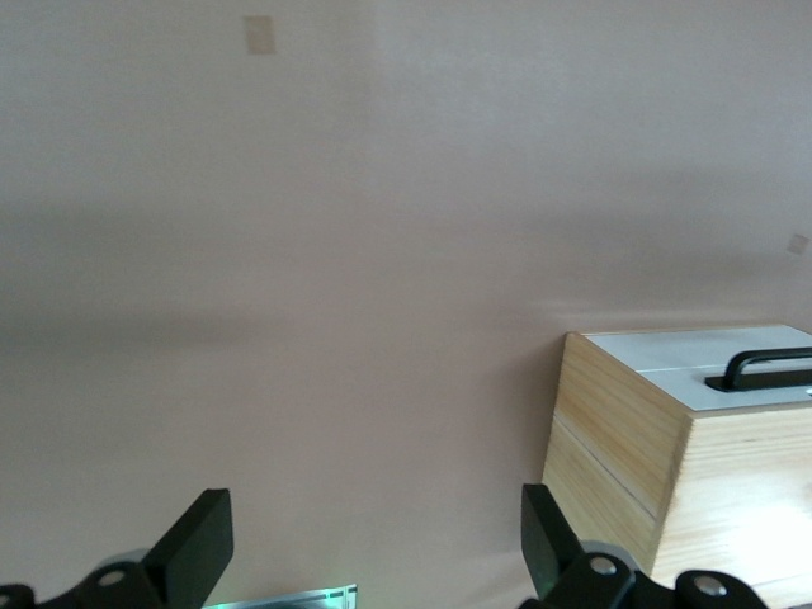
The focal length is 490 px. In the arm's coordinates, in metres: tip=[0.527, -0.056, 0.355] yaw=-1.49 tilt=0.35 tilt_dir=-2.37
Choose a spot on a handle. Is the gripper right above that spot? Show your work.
Handle: pixel (733, 381)
Where the gripper would land: (316, 251)
Offset right in the picture ≈ 0.367 m
Offset up in the picture ≈ -0.113 m
Picture right, in the arm's axes = (cos(yaw), sin(yaw)) = (cos(-1.49), sin(-1.49)) = (0.081, -0.997)
Picture up, in the arm's axes = (-sin(yaw), cos(yaw)) = (0.997, 0.081)
Move = offset right × picture right + offset up × picture up = 0.367 × (0.081, -0.997) + (-0.113) × (0.997, 0.081) = (-0.083, -0.375) m
New position = tip + move = (0.527, -0.056) + (-0.083, -0.375) = (0.444, -0.431) m
Length of the move = √((-0.083)² + (-0.375)²) = 0.384 m
Lined up (within 0.02 m)? 0.384 ≥ 0.02, so no
